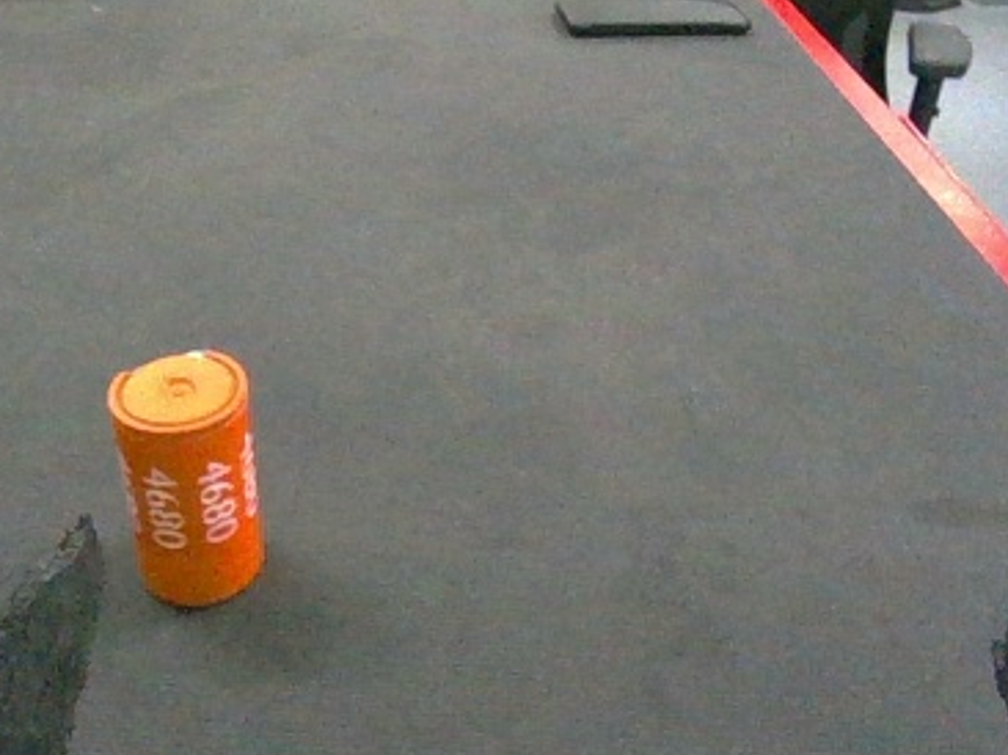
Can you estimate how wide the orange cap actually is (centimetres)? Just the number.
4.2
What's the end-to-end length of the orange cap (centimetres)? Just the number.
8.8
